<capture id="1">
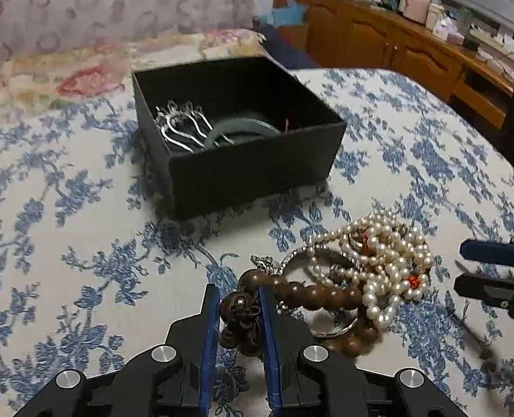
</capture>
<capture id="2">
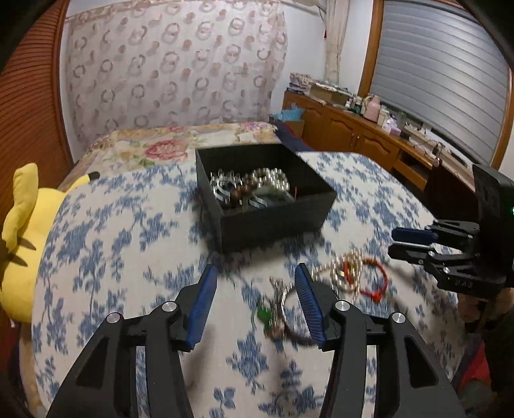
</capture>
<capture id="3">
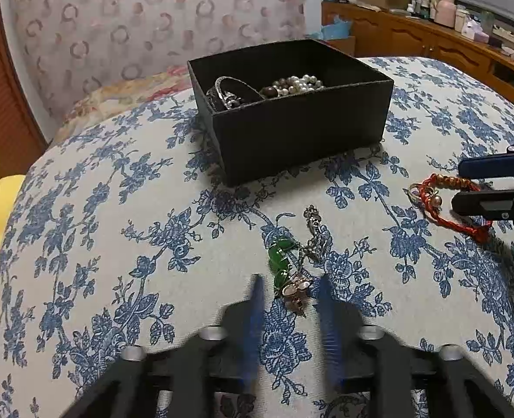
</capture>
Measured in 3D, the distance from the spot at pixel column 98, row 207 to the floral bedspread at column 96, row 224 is 18mm.
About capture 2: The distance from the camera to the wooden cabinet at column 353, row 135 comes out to 1340mm.
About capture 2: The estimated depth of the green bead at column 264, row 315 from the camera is 153mm.
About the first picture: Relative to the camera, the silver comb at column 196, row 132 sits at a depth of 269mm.
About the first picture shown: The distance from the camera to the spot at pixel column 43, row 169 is 222mm.
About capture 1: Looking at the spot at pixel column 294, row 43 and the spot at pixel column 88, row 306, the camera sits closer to the spot at pixel column 88, row 306.
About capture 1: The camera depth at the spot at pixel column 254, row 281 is 128mm.
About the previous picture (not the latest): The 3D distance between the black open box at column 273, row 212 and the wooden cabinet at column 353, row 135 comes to 1539mm.
